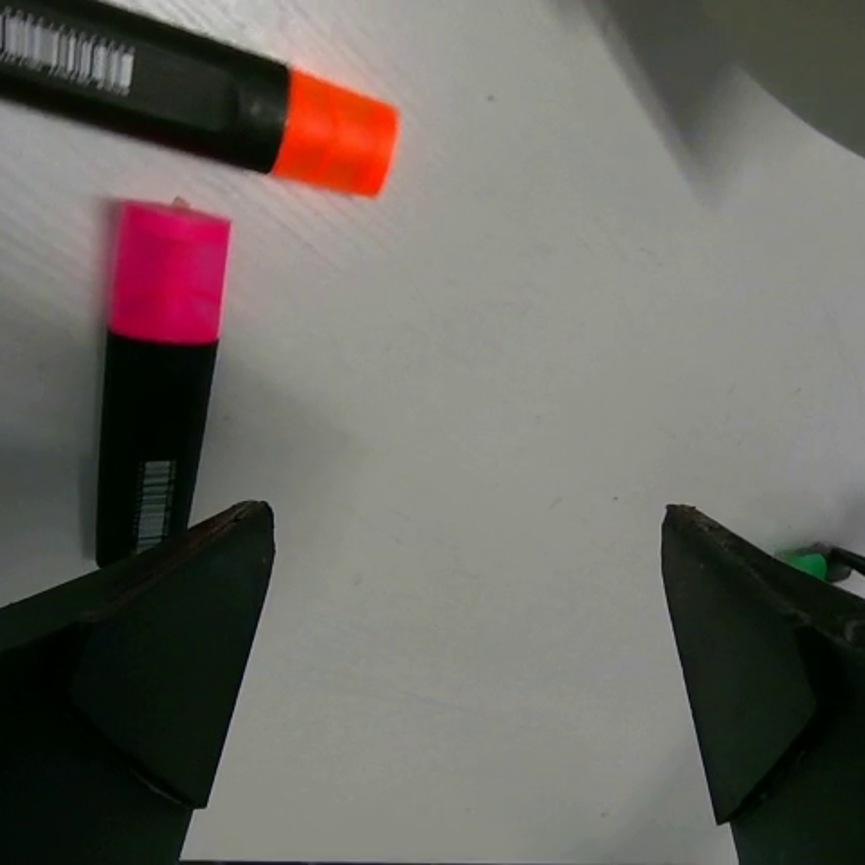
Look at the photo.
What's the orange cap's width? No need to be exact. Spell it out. Three centimetres.
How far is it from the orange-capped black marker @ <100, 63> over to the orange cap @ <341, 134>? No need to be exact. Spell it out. Six centimetres.
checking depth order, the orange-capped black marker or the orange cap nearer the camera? The orange-capped black marker.
